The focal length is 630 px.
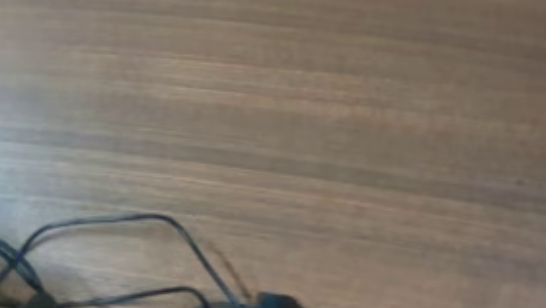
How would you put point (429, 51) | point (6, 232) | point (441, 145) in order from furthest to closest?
point (429, 51)
point (441, 145)
point (6, 232)

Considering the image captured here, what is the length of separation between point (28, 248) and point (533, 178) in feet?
1.196

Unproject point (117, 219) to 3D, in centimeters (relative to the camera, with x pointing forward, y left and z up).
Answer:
(46.1, 11.5, -4.8)

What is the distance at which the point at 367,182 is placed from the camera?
47.9 centimetres

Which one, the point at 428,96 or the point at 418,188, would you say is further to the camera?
the point at 428,96

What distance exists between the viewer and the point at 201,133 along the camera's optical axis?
494 mm

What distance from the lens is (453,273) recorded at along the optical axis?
452mm

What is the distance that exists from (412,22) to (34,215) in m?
0.342

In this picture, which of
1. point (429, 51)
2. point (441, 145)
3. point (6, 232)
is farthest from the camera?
point (429, 51)

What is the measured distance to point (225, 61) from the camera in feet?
1.716

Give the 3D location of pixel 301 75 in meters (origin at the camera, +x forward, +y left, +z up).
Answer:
(0.519, -0.021, 0.064)

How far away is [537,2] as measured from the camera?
55.2cm

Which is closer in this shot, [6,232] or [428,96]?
[6,232]

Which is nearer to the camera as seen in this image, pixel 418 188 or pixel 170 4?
pixel 418 188

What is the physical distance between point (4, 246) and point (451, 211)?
32.0cm

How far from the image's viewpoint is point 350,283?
0.447 m

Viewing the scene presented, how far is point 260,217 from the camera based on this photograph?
466 mm

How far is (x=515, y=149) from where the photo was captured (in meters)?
0.494

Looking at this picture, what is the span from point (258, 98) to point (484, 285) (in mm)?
204

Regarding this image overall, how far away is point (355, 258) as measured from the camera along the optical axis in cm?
45.5

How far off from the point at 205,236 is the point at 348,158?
121 millimetres

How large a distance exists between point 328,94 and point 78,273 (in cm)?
23.4

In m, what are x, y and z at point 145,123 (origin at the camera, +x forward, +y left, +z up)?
(0.496, 0.102, 0.024)
